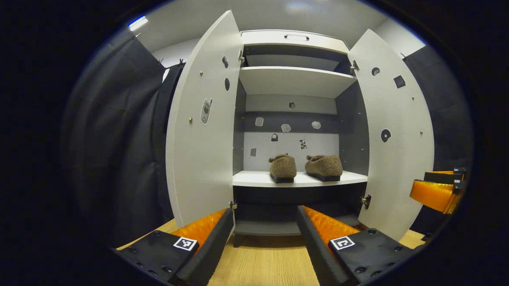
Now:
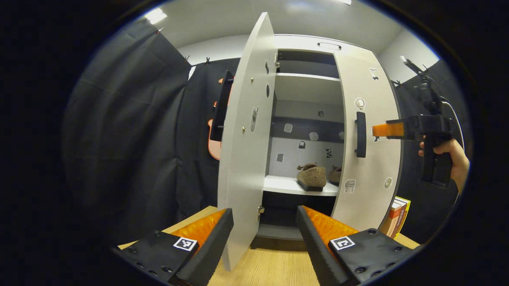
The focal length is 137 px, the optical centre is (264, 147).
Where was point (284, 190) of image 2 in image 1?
[254, 184]
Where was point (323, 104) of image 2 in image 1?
[294, 96]
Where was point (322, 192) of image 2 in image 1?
[294, 183]
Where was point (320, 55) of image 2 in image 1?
[288, 47]
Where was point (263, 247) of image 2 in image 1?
[246, 244]
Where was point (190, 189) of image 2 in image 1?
hidden
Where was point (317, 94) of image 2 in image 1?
[286, 85]
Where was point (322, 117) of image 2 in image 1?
[293, 108]
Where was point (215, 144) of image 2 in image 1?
hidden
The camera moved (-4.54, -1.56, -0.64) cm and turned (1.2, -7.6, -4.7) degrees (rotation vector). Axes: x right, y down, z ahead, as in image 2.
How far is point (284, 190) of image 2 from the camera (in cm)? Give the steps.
Match in image 1: (254, 184)
Lens distortion: too large to triangulate
Estimated depth ~ 40.4 cm
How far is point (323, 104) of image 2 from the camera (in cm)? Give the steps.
Match in image 1: (294, 96)
Lens distortion: too large to triangulate
Estimated depth ~ 64.7 cm
